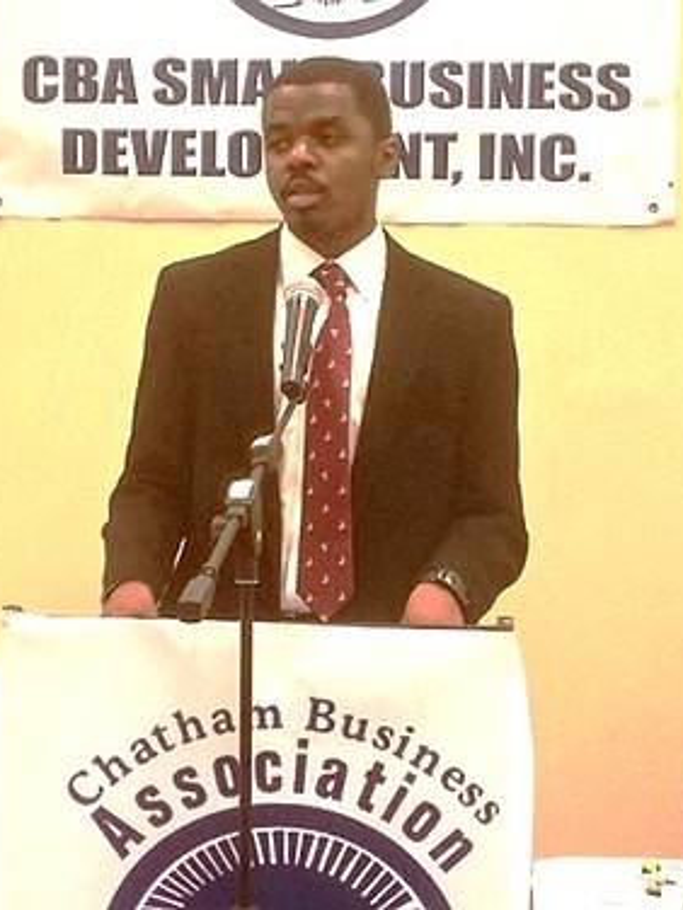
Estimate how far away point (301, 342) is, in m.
2.44
